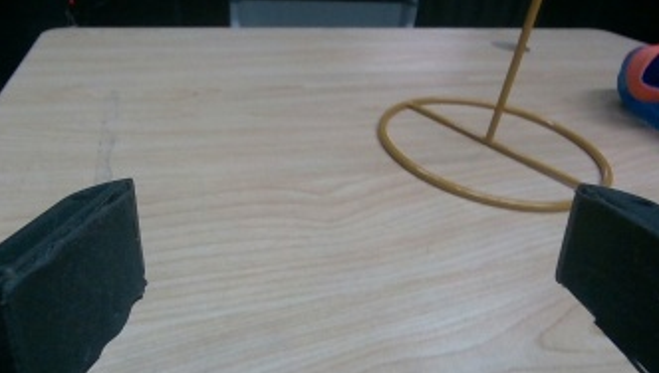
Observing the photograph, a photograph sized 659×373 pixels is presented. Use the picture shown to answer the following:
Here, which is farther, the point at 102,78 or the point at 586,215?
the point at 102,78

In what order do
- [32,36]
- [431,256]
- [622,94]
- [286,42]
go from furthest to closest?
[32,36] > [286,42] > [622,94] > [431,256]

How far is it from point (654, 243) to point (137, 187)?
0.230m

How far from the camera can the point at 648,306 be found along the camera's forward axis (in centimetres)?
7.4

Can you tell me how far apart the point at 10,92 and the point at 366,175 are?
0.283 metres

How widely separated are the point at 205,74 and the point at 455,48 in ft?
1.039

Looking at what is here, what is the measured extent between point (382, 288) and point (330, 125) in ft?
0.526

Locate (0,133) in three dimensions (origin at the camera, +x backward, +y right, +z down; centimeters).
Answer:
(-26.9, -21.4, -3.4)

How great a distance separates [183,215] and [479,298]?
14.8cm

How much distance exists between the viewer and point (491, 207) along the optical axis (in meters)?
0.255

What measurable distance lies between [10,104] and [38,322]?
32.6 cm

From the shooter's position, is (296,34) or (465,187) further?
(296,34)

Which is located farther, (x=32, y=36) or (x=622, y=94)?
(x=32, y=36)

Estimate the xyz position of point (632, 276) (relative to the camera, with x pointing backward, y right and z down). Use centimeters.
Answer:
(-7.7, 5.2, 1.6)

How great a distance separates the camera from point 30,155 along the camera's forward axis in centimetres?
25.2

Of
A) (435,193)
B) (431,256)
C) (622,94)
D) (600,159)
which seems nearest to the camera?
(431,256)

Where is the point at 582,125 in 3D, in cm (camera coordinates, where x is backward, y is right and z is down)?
(-37.3, 21.4, -5.1)

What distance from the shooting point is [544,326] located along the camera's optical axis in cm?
18.4

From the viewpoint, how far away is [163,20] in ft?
5.139

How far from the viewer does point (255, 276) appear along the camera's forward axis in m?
0.191

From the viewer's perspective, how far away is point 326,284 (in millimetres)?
191

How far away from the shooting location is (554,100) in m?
0.419

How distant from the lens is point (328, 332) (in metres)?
0.170
